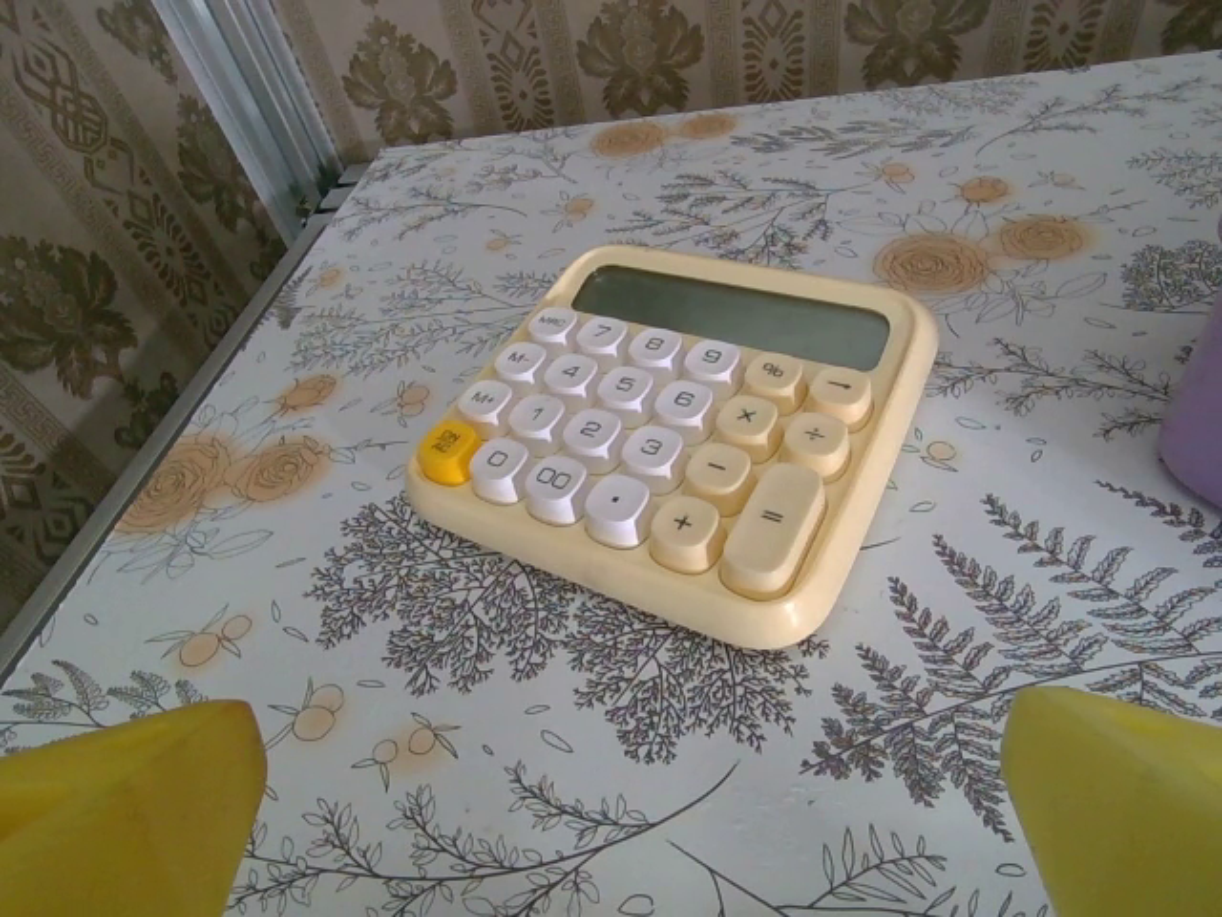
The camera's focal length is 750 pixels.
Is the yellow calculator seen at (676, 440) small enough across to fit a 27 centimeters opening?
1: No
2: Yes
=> 2
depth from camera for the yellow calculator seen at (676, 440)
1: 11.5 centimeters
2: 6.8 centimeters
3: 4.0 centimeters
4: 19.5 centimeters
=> 4
